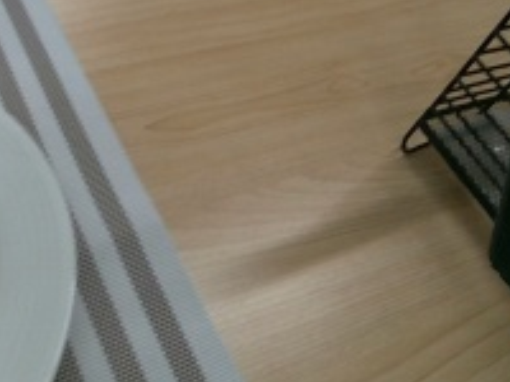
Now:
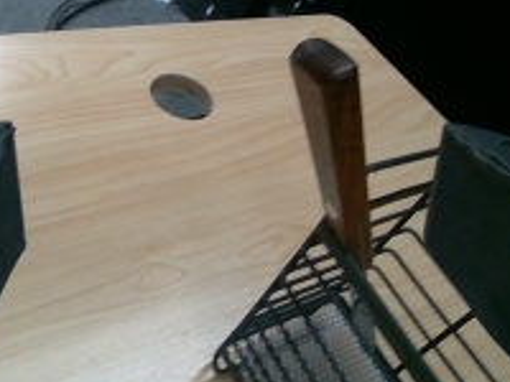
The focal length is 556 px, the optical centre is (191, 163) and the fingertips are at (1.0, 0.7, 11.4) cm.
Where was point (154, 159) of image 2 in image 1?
out of view
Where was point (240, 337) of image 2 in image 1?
[430, 118]
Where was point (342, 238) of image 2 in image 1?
out of view
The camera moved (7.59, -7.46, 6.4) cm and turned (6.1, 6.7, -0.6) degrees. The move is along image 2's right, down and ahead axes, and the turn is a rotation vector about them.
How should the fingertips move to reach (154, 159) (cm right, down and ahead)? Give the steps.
Match in image 1: out of view, so can't triangulate
Estimated depth ≈ 36.7 cm
Right of the camera = (x - centre x) × depth / focal length = (154 - 191) × 36.7 / 556 = -2.4 cm
Down from the camera = (y - centre y) × depth / focal length = (159 - 163) × 36.7 / 556 = -0.3 cm
Offset = (right, down, depth) - fingertips = (-2.4, -0.3, 36.7) - (1.0, 0.7, 11.4) = (-3.4, -1.0, 25.3) cm
Would closing now pinch that exact spot? no
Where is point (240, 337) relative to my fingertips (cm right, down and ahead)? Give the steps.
Match in image 1: (430, 118)
Lens distortion: small
With the camera's turn undone = (430, 118) rotated by (-6.1, -6.7, 0.6) degrees = (356, 180)
Disparity in y = 180 - 337 = -157 px
Pixels from centre = 180 - 163 = 17 px
Depth = (focal length × move down - pixels from centre × move ahead) / disparity = (556 × (-7.46) - 17 × 6.4) / (-157) = (-4147.76 - 108.8) / (-157) = -4256.56 / (-157) = 27.1 cm
Right of the camera = (x - centre x) × depth / focal length = (240 - 191) × 27.1 / 556 = 2.4 cm
Down from the camera = (y - centre y) × depth / focal length = (337 - 163) × 27.1 / 556 = 8.5 cm
Offset = (right, down, depth) - fingertips = (2.4, 8.5, 27.1) - (1.0, 0.7, 11.4) = (1.4, 7.8, 15.7) cm
Would closing now pinch that exact spot? no
